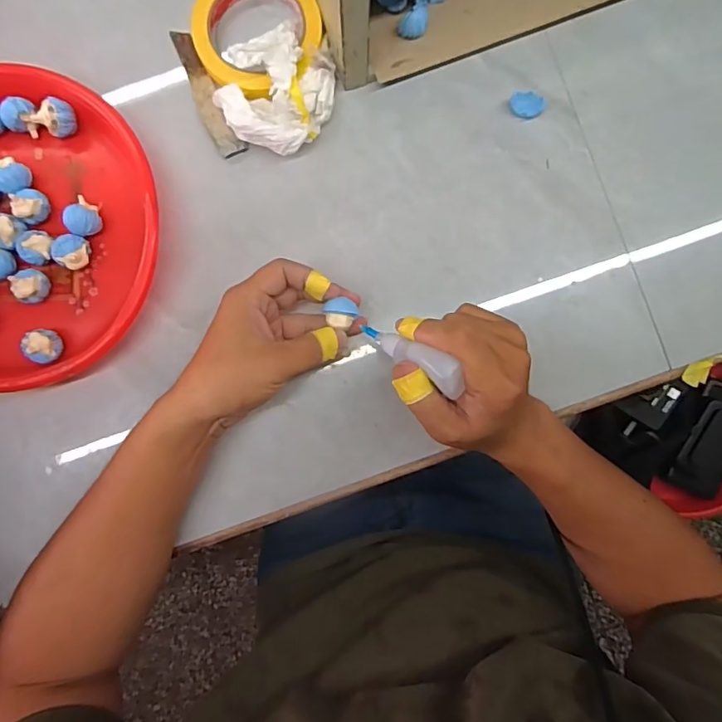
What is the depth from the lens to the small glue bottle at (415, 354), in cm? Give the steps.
Opposite edges: (362, 326), (462, 394)
Real size across the line of sight ≈ 8.3 cm
Size in the image = √((462 - 362)² + (394 - 326)²) = 121 px
Focal length ≈ 500 px
Depth = focal length × real size / size in the image = 500 × 8.3 / 121 = 34.3 cm
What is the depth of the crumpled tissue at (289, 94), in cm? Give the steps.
Opposite edges: (284, 21), (284, 156)
Real size across the line of sight ≈ 11.0 cm
Size in the image = 156 - 21 = 135 px
Depth = focal length × real size / size in the image = 500 × 11.0 / 135 = 40.7 cm
